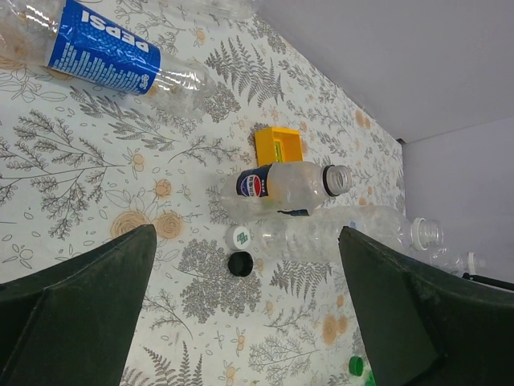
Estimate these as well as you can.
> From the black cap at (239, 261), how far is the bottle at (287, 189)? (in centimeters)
They're about 12.7 centimeters apart.
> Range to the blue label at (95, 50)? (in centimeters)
Somewhere near 24.1 centimeters.
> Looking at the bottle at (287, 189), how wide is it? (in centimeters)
Best guess: 5.3 centimeters.
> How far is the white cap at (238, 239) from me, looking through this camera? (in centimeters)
Roughly 37.7 centimeters from the viewpoint.
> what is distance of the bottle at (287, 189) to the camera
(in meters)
0.305 meters, roughly.
